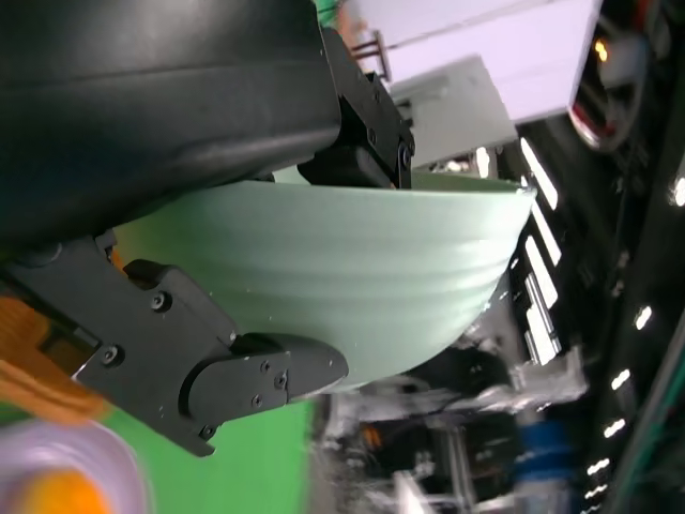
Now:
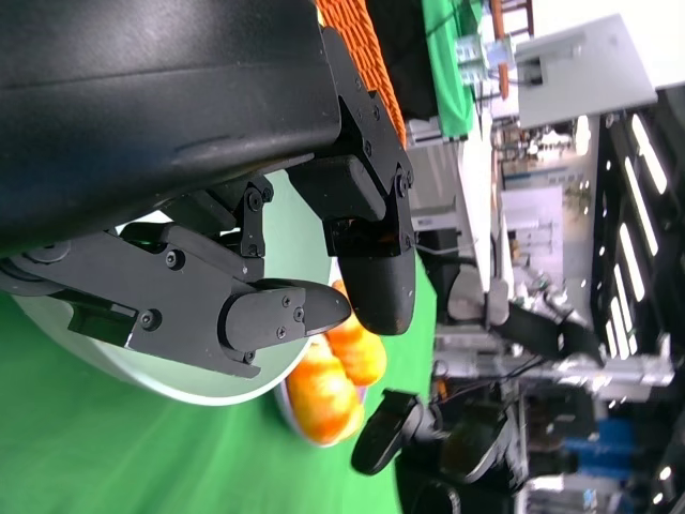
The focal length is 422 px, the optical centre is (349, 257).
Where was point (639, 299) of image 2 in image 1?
[550, 304]
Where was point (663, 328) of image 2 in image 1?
[574, 326]
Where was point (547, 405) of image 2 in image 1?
[478, 430]
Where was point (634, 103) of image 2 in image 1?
[499, 139]
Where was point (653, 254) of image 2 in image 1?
[555, 263]
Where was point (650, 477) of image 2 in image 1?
[584, 471]
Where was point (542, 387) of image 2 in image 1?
[470, 413]
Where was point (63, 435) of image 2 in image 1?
out of view
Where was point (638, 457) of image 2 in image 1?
[571, 458]
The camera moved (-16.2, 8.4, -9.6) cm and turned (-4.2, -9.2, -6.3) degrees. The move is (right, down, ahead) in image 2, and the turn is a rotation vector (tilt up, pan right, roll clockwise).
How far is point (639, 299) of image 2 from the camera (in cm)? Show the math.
Match in image 1: (550, 304)
Lens distortion: small
Corrected for the turn = (550, 304) rotated by (4.2, 9.2, 6.3) degrees = (633, 303)
Shift in x = 633 − 639 = -6 px, too small to triangulate
Depth by eye ≈ 518.9 cm
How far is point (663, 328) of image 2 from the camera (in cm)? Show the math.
Match in image 1: (574, 326)
Lens distortion: small
Corrected for the turn = (574, 326) rotated by (4.2, 9.2, 6.3) degrees = (658, 331)
Shift in x = 658 − 663 = -5 px, too small to triangulate
Depth by eye ≈ 510.9 cm
